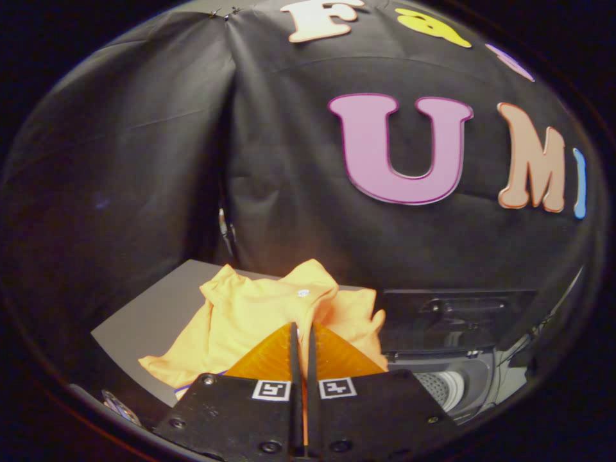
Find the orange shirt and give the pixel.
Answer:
(249, 321)

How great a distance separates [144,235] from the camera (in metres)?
0.449

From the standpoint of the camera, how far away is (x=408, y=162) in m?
0.442

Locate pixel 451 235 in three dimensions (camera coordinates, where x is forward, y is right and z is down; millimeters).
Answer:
(477, 389, 8)

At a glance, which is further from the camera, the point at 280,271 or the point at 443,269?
the point at 280,271

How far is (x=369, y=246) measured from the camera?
0.585 m

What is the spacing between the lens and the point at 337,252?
62.6cm

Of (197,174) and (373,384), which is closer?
(373,384)

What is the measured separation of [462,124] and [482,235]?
338mm

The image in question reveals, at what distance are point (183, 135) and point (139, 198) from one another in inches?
9.10

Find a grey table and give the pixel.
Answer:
(145, 321)

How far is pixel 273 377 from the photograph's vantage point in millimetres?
73

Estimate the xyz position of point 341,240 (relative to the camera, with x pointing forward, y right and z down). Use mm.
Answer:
(609, 97, 33)

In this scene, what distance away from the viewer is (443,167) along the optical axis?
0.410 meters

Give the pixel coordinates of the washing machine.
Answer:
[454,360]

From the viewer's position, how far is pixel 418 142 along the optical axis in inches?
16.00

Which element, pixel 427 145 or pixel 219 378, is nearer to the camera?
pixel 219 378

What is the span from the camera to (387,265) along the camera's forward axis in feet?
1.921

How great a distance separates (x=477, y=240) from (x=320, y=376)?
59.9cm

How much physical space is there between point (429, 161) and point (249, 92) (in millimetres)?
543
